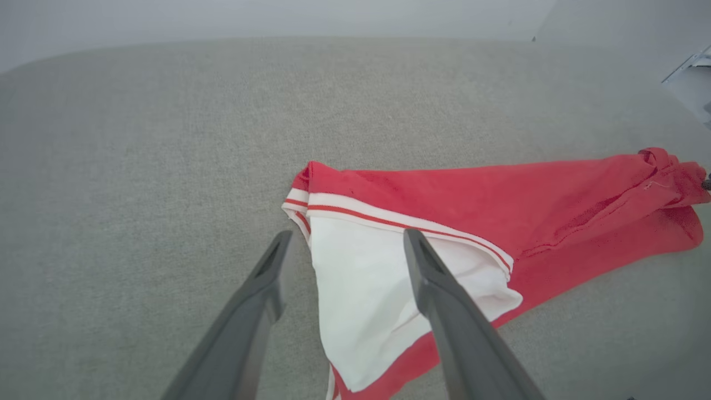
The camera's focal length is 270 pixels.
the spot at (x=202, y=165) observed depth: 9.5 in
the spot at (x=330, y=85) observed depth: 12.3 in
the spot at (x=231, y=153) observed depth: 9.9 in
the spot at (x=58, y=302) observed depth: 7.0 in
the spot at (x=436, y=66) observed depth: 14.3 in
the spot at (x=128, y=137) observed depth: 9.8 in
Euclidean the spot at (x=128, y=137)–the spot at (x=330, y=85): 8.2 in
